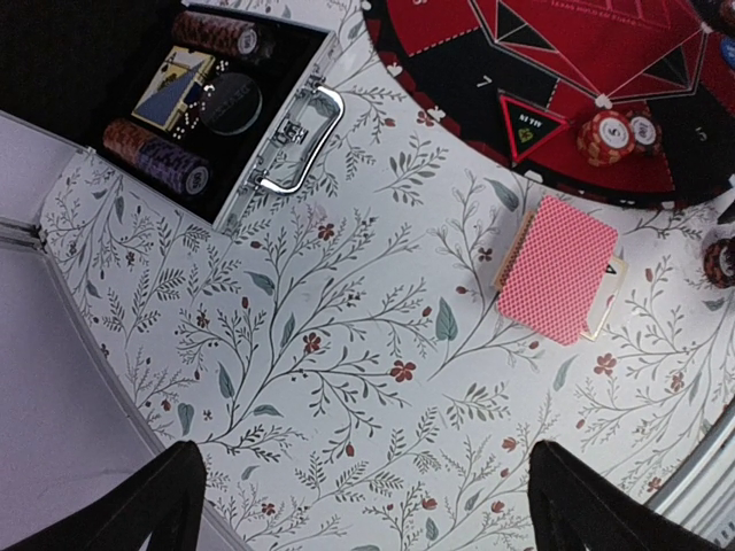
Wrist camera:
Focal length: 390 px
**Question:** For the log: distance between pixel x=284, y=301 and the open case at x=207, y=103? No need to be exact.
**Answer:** around 202mm

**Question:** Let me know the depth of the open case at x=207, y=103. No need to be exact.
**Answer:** around 329mm

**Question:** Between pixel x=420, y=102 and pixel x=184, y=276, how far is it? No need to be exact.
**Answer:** around 263mm

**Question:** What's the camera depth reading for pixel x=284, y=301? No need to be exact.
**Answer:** around 317mm

